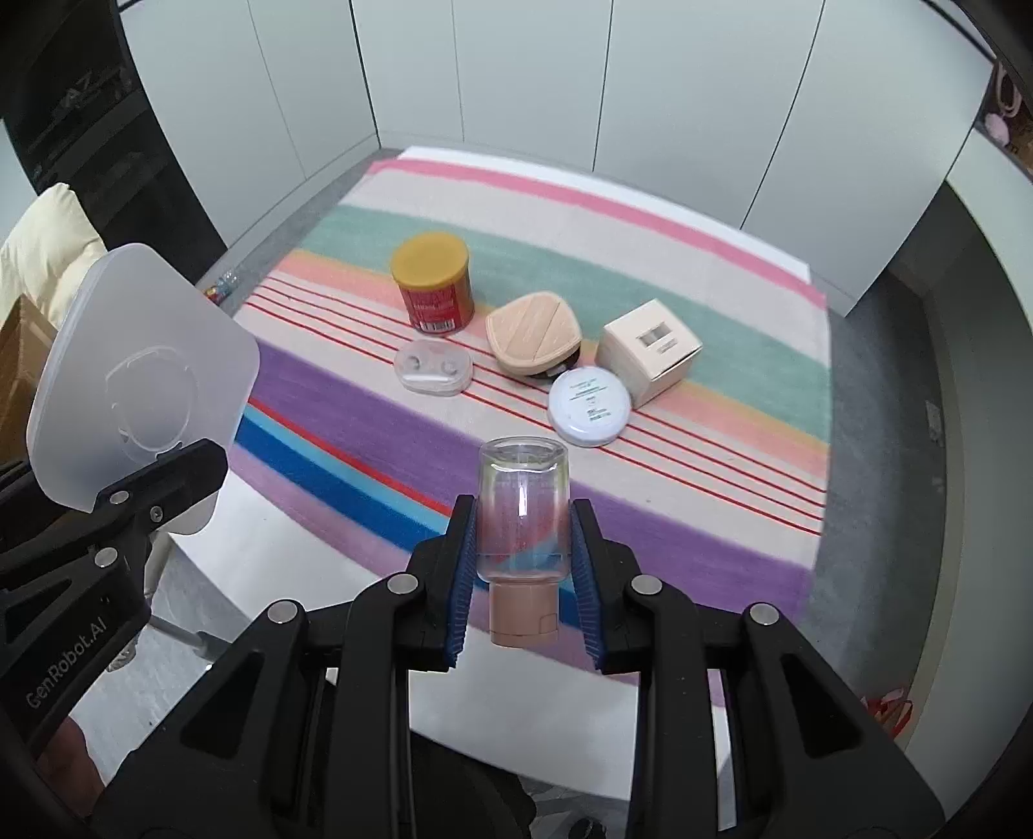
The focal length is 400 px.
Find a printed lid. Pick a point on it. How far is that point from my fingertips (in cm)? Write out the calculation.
Where the fingertips would meet: at (522, 517), depth: about 12.9 cm
Printed lid: at (589, 407), depth: about 26.0 cm
Ahead = object depth - fingertip depth = 26.0 - 12.9 = 13.1 cm
Right of the fingertips: about 4.6 cm
Down from the fingertips: about -3.7 cm
Total distance = sqrt(ahead^2 + right^2 + down^2) = sqrt(13.1^2 + 4.6^2 + (-3.7)^2) = 14.4 cm
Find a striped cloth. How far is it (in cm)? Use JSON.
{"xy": [646, 220], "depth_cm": 37.3}
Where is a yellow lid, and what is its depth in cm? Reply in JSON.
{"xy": [434, 284], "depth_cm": 25.3}
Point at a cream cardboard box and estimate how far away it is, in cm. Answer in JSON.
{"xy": [649, 355], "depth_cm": 24.5}
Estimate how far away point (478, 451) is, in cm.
26.5
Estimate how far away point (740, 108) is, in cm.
63.1
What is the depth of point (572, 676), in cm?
20.0
